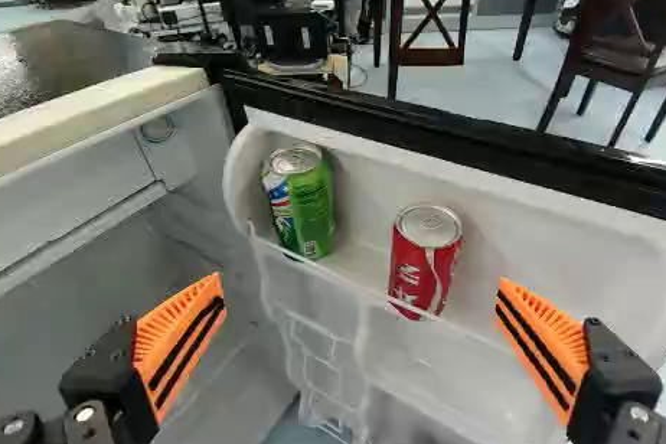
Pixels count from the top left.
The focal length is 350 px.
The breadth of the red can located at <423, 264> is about 51 mm.
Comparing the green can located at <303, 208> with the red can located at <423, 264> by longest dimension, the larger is the green can.
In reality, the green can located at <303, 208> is 60 mm wide.
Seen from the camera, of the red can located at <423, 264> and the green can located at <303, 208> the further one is the green can.
